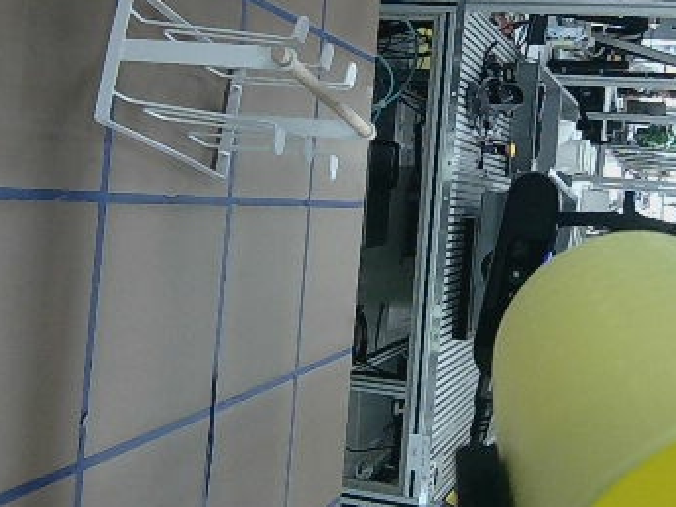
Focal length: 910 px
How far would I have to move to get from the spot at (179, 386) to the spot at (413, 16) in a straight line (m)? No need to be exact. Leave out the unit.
1.33
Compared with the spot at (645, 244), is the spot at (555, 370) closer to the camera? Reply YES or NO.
YES
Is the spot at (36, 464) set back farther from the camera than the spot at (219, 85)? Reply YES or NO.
NO
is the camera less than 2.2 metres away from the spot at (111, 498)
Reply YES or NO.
YES
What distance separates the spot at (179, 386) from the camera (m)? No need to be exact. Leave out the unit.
1.01
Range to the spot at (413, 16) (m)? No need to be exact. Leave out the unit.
2.08
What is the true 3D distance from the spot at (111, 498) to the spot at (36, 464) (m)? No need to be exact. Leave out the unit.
0.13
